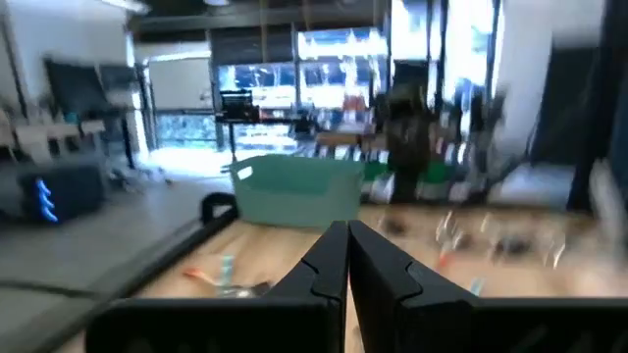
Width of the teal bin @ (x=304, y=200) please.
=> 25.3 cm
